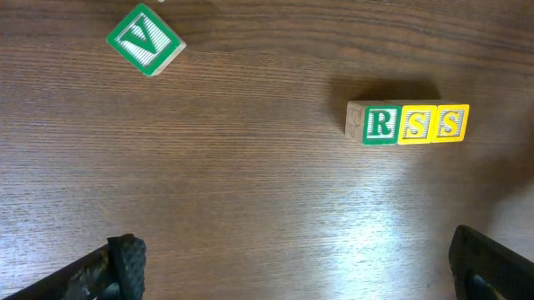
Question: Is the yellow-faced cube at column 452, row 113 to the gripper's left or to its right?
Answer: right

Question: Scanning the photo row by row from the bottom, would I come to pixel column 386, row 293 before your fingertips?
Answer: yes

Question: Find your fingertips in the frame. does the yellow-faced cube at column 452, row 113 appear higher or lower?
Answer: higher

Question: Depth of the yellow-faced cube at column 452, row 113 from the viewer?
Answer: 23 cm

